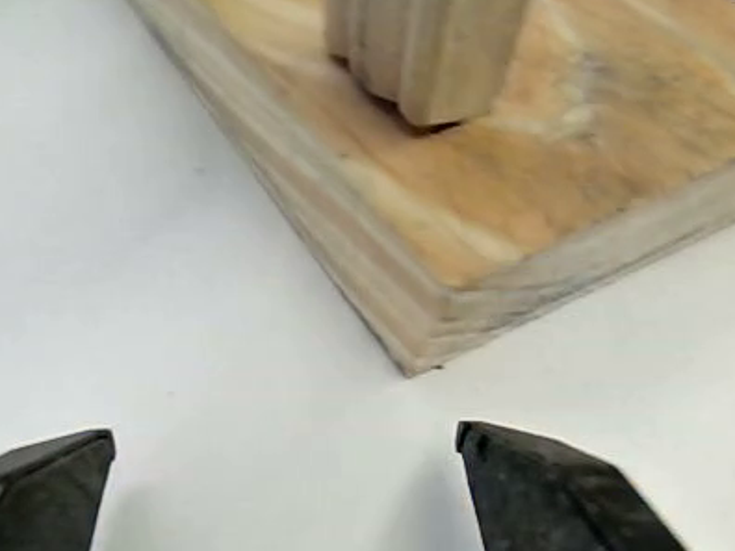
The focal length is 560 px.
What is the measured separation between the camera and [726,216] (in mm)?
147

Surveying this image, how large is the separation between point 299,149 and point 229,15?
0.141 ft

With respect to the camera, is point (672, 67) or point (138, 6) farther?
point (138, 6)

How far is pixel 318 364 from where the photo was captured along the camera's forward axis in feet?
0.401

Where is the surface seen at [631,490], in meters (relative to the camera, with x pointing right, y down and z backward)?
(0.031, 0.025, -0.066)

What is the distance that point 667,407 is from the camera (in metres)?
0.123

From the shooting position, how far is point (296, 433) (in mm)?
112

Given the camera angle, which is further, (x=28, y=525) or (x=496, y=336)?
(x=496, y=336)

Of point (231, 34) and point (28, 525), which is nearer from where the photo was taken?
point (28, 525)

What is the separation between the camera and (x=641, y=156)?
124 millimetres

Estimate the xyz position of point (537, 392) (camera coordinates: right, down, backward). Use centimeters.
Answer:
(3.6, 2.5, -12.2)

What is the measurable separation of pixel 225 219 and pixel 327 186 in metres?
0.039

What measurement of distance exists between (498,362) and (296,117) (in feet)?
0.222

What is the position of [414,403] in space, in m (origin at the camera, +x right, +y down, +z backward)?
(0.010, 0.027, -0.120)

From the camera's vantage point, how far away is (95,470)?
0.083m

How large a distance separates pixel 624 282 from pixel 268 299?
8.3 cm

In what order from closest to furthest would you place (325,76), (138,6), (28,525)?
1. (28,525)
2. (325,76)
3. (138,6)

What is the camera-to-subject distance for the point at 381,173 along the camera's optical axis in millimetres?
114

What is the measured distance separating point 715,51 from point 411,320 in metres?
0.102

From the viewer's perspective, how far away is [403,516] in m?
0.103

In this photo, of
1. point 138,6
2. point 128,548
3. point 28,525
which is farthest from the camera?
point 138,6

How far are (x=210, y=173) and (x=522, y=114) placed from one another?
0.080 metres

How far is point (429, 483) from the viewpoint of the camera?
10.8 cm
